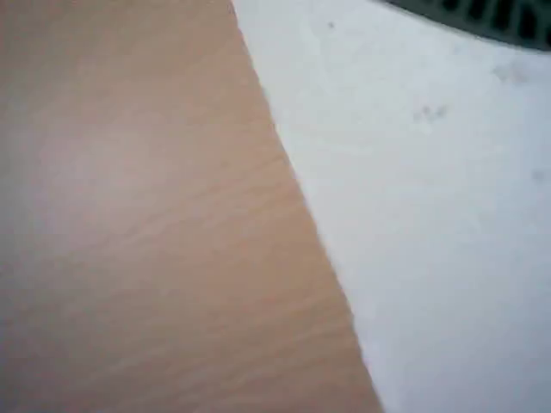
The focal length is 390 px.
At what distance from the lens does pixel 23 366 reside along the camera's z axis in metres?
0.234

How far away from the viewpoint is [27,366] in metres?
0.234

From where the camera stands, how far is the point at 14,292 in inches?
9.31

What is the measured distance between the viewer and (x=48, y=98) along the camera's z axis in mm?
240

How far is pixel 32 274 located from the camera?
23.7 centimetres

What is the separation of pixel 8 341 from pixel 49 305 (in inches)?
1.35

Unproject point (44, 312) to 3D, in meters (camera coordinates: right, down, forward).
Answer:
(-0.145, 0.064, 0.235)

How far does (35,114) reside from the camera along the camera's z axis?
24.0 cm

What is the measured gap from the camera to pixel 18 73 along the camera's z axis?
239mm

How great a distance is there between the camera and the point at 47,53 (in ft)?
0.783

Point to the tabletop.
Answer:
(130,224)

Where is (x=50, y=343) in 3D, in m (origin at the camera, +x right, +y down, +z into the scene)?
(-0.141, 0.082, 0.234)
